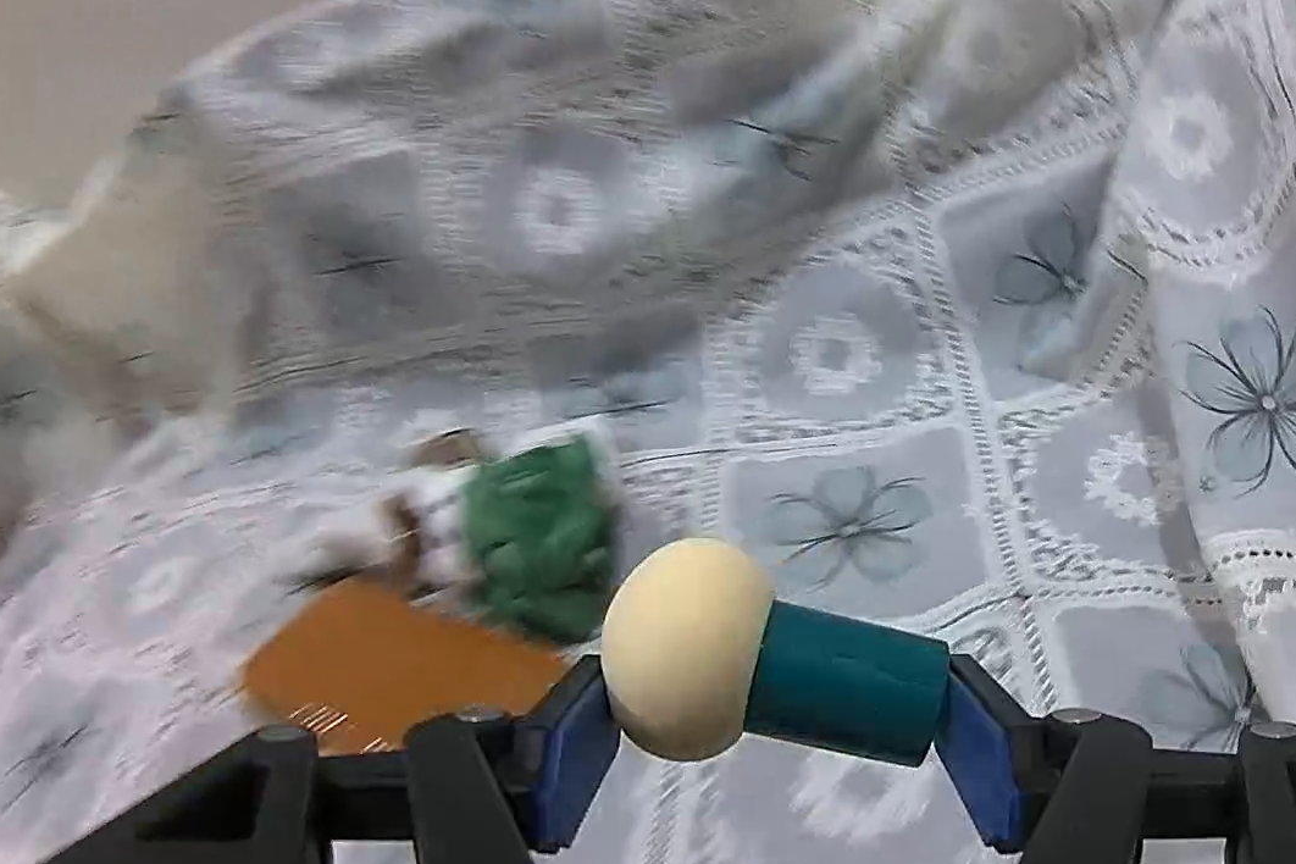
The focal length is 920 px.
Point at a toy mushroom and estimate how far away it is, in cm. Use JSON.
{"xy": [774, 665], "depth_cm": 12.6}
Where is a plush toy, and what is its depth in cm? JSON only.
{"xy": [514, 535], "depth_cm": 32.6}
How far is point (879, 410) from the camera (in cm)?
44.9
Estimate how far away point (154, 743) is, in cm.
30.8
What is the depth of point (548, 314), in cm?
47.9
